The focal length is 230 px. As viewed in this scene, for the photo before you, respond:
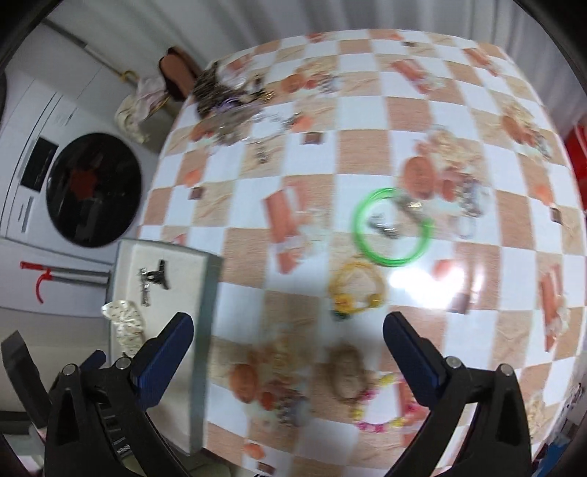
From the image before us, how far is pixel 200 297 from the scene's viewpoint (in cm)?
22.3

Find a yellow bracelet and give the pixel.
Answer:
(358, 290)

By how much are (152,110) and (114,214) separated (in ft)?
1.548

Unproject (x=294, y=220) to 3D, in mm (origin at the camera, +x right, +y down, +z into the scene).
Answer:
(8, -32, 242)

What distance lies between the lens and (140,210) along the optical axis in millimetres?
902

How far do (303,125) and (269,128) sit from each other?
0.050 m

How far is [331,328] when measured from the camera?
0.207 metres

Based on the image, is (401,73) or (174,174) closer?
(401,73)

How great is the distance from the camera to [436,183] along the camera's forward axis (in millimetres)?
194

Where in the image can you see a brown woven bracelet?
[344, 372]

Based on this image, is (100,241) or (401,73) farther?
(100,241)

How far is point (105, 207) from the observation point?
72.1 centimetres

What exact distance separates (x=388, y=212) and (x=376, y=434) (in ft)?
0.773

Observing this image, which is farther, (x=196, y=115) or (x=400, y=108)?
(x=196, y=115)

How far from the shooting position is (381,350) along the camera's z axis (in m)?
0.186

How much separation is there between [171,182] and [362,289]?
1.069ft

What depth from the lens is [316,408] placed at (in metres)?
0.193

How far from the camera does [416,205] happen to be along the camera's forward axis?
199mm

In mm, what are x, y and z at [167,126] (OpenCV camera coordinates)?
(-752, -772, 1109)

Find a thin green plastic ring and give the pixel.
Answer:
[357,223]
